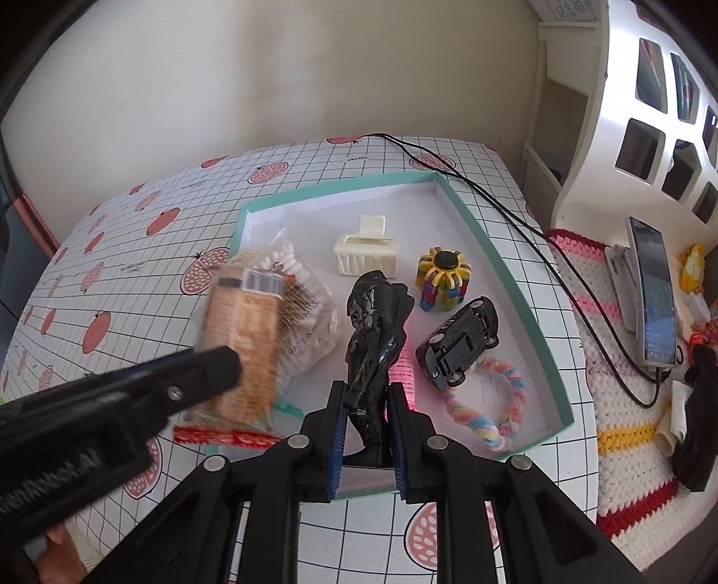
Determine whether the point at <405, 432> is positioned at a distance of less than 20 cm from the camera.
Yes
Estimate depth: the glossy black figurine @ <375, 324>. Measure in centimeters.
12.3 cm
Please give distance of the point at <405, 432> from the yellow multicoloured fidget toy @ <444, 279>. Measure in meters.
0.123 m
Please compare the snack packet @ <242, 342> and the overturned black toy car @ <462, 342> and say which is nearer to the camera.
The snack packet
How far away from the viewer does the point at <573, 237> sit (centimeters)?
24.4 cm
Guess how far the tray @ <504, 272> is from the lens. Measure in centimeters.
19.9 cm
